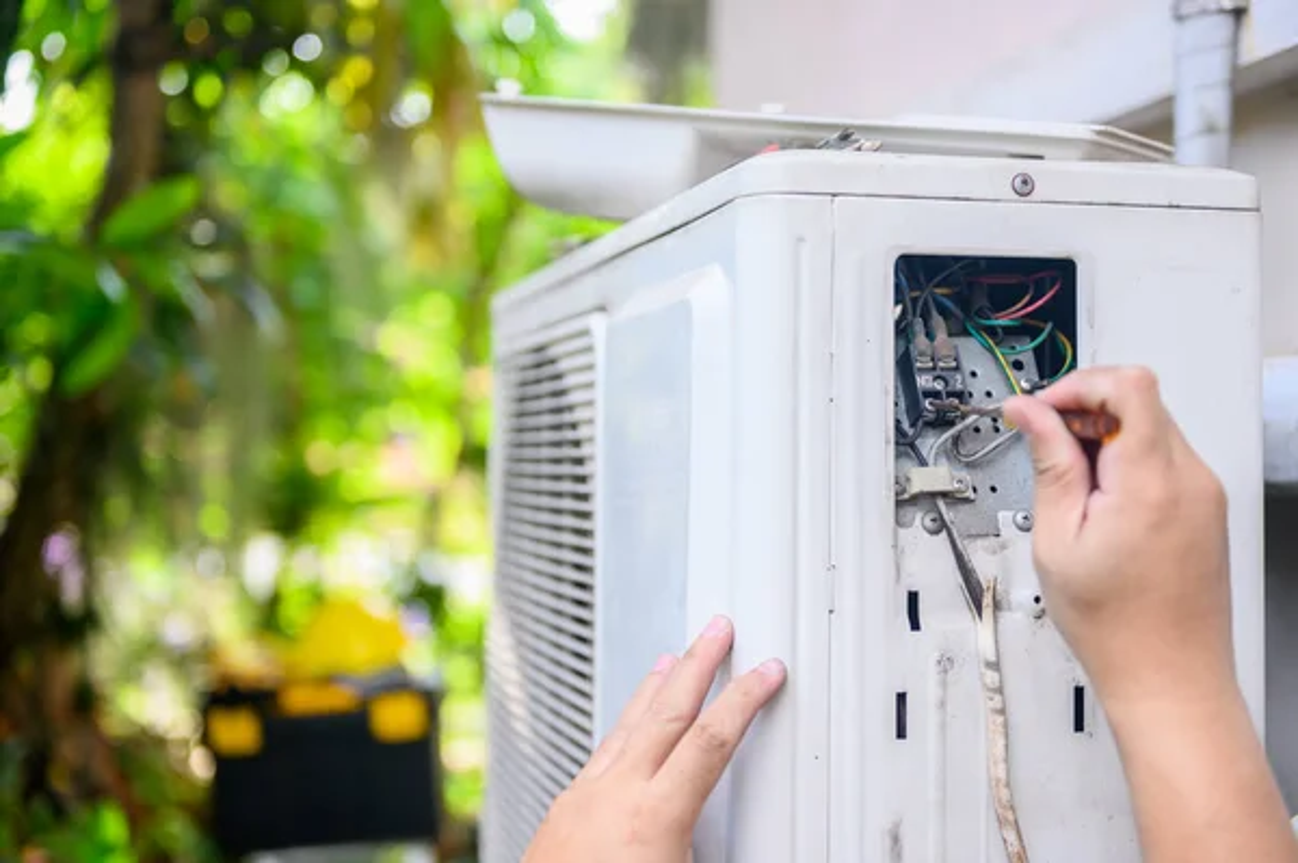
Input: Report the depth value at the screwdriver at pixel [1071, 418]. Tell me briefly.
Output: Approximately 91.7 centimetres.
